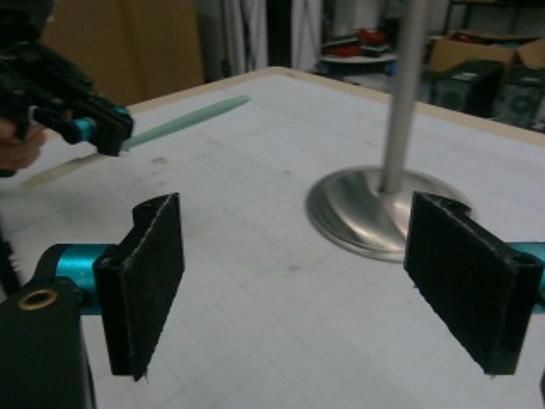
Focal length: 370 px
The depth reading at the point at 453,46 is 2.429 meters.
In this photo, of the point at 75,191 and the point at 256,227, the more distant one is the point at 75,191.
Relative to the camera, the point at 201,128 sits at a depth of 0.514 meters.
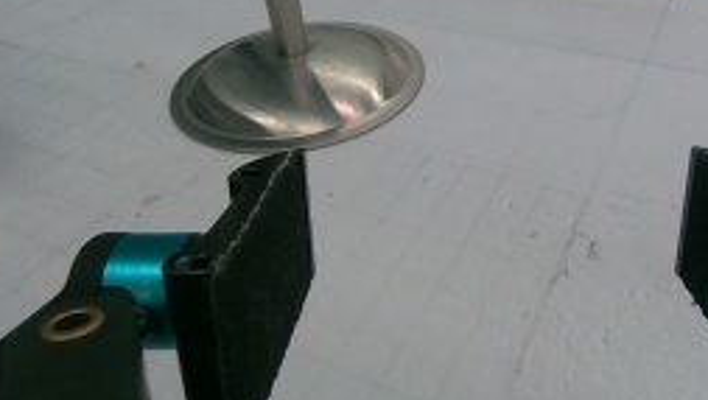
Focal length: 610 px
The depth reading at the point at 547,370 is 0.199 meters.
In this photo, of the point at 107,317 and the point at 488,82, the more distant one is the point at 488,82.
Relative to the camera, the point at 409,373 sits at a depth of 0.207 meters.
